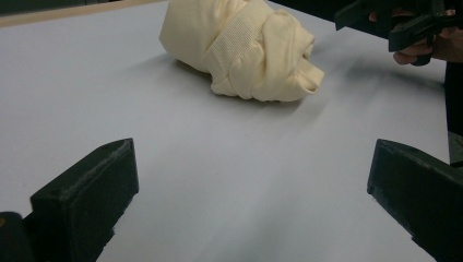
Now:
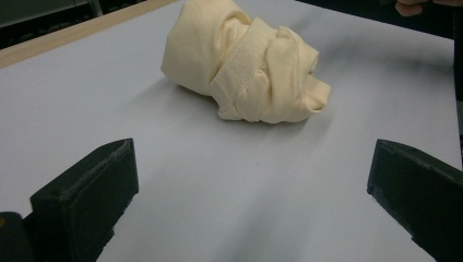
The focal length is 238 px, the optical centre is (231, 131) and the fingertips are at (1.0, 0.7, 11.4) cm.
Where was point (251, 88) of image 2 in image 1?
[245, 58]
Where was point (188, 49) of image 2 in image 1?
[188, 17]
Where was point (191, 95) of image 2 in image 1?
[188, 72]
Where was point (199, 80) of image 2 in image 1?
[196, 49]
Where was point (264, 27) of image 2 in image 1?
[263, 5]
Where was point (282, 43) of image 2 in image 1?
[279, 18]
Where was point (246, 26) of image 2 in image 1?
[245, 2]
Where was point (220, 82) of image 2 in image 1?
[215, 50]
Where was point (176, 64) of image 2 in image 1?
[175, 33]
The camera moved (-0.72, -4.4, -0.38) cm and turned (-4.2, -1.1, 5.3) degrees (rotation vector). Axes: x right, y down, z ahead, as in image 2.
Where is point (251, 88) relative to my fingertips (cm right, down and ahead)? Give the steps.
In image 1: (245, 58)
Lens distortion: small
Without the rotation = (245, 58) rotated by (4.2, 1.1, -5.3) degrees = (242, 37)
Parallax in y = 37 - 88 = -51 px
Pixels from centre = 37 - 131 = -94 px
Depth = (focal length * move down - pixels from centre * move ahead) / parallax = (238 * (-4.4) - (-94) * (-0.38)) / (-51) = (-1047.2 - 35.72) / (-51) = -1082.92 / (-51) = 21.2 cm
Right of the camera = (x - centre x) * depth / focal length = (251 - 231) * 21.2 / 238 = 1.8 cm
Down from the camera = (y - centre y) * depth / focal length = (88 - 131) * 21.2 / 238 = -3.8 cm
From the fingertips = (right, down, depth) - fingertips = (1.8, -3.8, 21.2) - (1.0, 0.7, 11.4) = (0.8, -4.5, 9.8) cm
Would the fingertips close on that exact spot? no
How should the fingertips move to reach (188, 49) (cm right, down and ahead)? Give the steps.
In image 1: (188, 17)
Lens distortion: small
Without the rotation = (188, 17) rotated by (4.2, 1.1, -5.3) degrees = (180, 0)
Parallax in y = 0 - 49 = -49 px
Pixels from centre = 0 - 131 = -131 px
Depth = (focal length * move down - pixels from centre * move ahead) / parallax = (238 * (-4.4) - (-131) * (-0.38)) / (-49) = (-1047.2 - 49.78) / (-49) = -1096.98 / (-49) = 22.4 cm
Right of the camera = (x - centre x) * depth / focal length = (188 - 231) * 22.4 / 238 = -4.0 cm
Down from the camera = (y - centre y) * depth / focal length = (49 - 131) * 22.4 / 238 = -7.7 cm
From the fingertips = (right, down, depth) - fingertips = (-4.0, -7.7, 22.4) - (1.0, 0.7, 11.4) = (-5.0, -8.4, 11.0) cm
Would the fingertips close on that exact spot? no
